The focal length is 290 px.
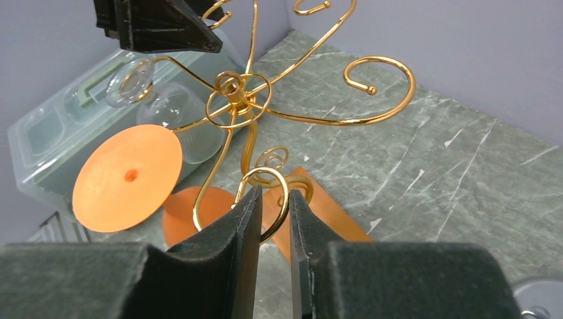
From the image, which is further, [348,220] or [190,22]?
[348,220]

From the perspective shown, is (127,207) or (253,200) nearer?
(253,200)

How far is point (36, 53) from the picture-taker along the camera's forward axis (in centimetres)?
49.6

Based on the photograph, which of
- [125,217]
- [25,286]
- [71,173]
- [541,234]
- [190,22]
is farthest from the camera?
[71,173]

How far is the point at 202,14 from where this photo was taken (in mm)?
298

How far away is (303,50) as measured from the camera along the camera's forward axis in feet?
2.41

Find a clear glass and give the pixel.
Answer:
(176, 109)

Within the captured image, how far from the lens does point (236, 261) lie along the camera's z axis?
0.07 metres

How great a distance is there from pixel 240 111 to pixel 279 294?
327 millimetres

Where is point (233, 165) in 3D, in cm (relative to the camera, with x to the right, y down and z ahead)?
(-11.1, 1.6, 60.2)

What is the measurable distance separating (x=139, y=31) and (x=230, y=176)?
0.38 m

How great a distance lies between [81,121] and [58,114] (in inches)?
2.49

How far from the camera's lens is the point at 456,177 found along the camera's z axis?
466 mm

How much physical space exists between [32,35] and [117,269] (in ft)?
2.12

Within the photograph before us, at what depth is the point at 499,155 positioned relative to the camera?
466mm

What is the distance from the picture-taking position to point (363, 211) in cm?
47.9

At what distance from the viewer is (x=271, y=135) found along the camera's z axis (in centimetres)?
61.9

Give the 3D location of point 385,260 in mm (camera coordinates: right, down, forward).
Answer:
(11, 12, 32)
